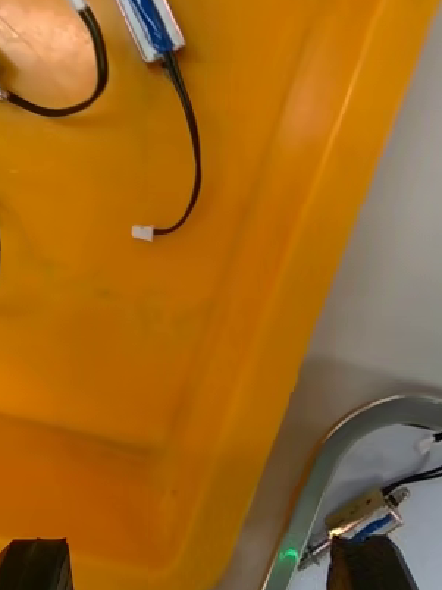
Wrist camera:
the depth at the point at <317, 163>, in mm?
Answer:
160 mm.
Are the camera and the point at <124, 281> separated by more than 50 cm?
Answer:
no
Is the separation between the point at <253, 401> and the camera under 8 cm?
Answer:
no
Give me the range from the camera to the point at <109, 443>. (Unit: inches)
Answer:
9.7 in or so.
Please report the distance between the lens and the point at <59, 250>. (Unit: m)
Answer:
0.223 m from the camera.
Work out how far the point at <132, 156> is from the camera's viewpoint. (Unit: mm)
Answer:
216 mm, roughly.
